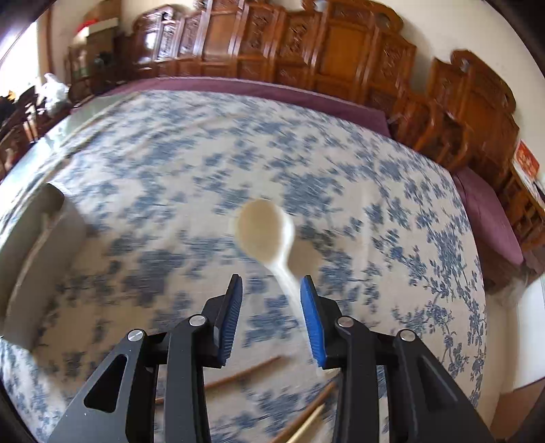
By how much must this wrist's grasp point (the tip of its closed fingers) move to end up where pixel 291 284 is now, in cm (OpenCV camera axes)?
(1.6, 1.1, 5.0)

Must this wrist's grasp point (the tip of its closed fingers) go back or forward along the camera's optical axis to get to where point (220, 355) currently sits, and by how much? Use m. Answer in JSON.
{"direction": "back", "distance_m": 0.066}

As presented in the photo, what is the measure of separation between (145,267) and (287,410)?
7.04 inches

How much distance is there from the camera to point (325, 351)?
0.212 ft

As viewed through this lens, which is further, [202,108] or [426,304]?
[202,108]

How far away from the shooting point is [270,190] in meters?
0.250

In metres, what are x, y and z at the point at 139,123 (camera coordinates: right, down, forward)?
(-0.287, -0.232, 0.349)

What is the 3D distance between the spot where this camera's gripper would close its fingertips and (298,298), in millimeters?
55

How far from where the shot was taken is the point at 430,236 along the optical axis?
0.236 meters

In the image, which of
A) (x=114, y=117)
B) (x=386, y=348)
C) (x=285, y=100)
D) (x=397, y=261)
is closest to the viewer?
(x=386, y=348)

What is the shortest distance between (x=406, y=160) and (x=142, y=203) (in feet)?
1.547

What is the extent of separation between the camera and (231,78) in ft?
3.100

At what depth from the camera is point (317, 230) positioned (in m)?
0.221

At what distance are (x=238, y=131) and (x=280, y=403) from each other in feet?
1.230

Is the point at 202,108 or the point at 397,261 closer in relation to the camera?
the point at 397,261

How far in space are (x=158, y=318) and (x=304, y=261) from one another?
144 mm

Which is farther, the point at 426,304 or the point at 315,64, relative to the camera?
the point at 315,64

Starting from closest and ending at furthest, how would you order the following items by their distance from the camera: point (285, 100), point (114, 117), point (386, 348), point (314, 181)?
point (386, 348) < point (314, 181) < point (114, 117) < point (285, 100)

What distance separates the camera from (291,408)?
4.65 inches

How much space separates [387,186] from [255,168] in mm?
203

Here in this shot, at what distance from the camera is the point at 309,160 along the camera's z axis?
0.974 ft

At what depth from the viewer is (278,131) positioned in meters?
0.343

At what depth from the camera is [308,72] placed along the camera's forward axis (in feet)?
2.718

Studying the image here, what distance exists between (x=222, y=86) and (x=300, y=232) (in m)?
0.972

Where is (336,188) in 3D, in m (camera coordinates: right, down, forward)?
(0.086, -0.055, 0.266)

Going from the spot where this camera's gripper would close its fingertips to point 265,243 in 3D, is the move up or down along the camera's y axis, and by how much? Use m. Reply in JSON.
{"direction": "up", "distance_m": 0.024}

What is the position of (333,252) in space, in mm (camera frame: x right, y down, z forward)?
(64, 23, 207)
